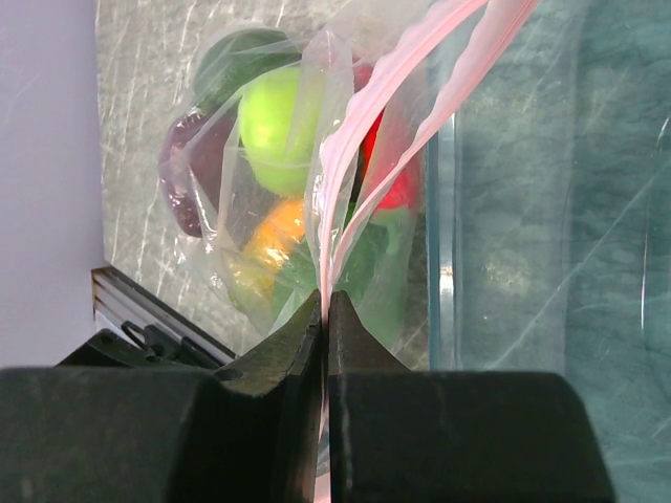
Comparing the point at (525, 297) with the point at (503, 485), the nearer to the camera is the point at (503, 485).
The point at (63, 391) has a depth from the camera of 1.3 in.
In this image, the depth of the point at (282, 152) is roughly 9.1 in.
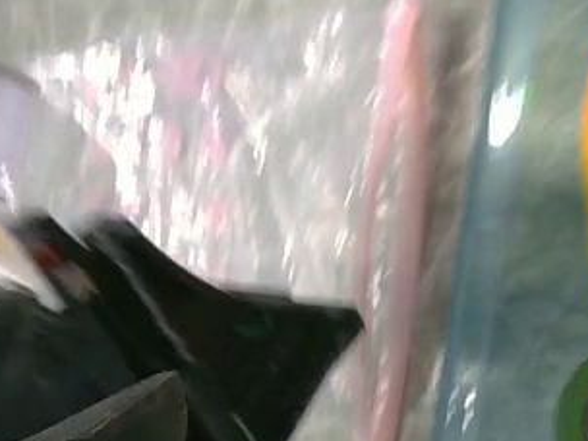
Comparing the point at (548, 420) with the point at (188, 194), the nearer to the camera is the point at (548, 420).
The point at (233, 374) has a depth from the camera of 10.2 in.
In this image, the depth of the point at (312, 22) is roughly 16.0 in.
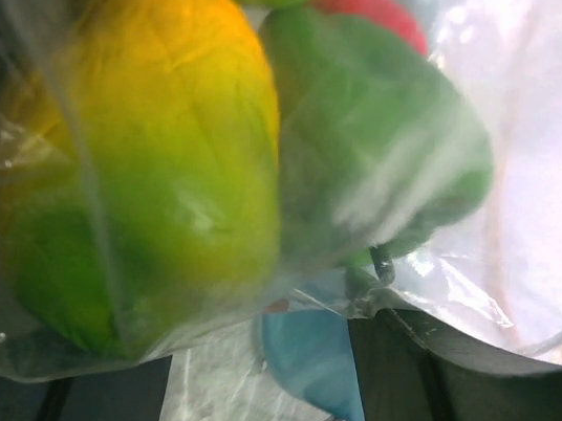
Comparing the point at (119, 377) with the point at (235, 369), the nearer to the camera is the point at (119, 377).
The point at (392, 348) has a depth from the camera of 3.5 in.
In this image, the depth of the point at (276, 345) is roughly 10.4 in.
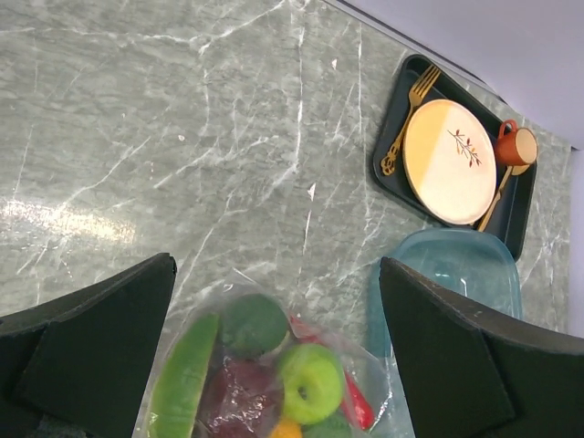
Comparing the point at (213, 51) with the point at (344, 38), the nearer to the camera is the point at (213, 51).
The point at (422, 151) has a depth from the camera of 22.0 in.
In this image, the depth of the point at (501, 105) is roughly 26.6 in.
